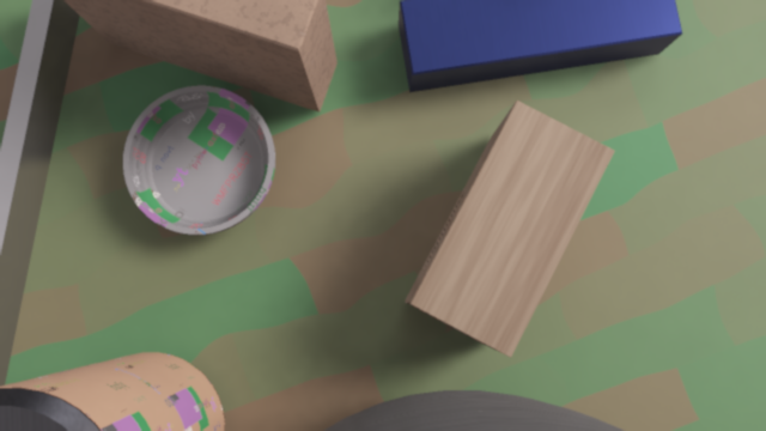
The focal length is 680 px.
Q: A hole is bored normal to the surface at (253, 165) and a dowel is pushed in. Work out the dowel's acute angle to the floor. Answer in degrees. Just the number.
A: 90
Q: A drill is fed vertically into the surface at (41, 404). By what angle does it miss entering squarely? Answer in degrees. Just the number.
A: 45
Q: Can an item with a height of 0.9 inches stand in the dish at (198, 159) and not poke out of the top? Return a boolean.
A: False
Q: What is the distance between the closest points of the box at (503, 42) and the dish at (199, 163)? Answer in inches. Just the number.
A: 2.6
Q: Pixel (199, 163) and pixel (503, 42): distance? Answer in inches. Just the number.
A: 5.7
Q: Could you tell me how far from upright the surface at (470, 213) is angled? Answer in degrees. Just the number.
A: 90
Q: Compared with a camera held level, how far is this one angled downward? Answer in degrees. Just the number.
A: 83
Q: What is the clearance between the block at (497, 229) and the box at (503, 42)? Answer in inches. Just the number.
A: 1.0
